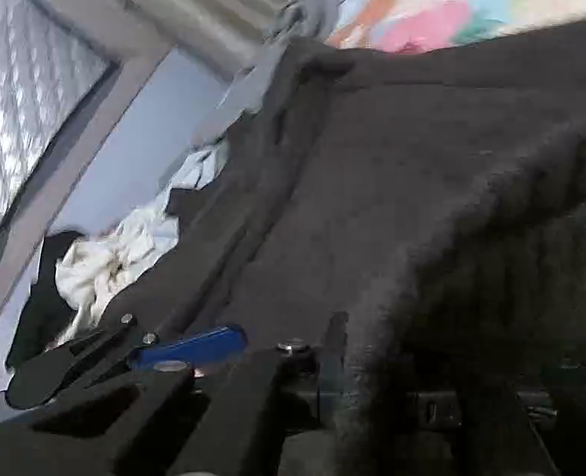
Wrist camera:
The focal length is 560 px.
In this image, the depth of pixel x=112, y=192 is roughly one hundred thirty-nine centimetres.
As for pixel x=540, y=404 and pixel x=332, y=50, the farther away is pixel x=332, y=50.
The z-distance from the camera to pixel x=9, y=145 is one hundred twenty-six centimetres.
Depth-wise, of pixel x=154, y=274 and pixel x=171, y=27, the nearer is pixel x=154, y=274.
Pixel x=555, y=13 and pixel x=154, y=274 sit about forty-six centimetres from each other.
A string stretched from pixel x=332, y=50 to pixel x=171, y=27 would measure ninety-five centimetres.
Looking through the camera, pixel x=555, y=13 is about thirty-two centimetres away.
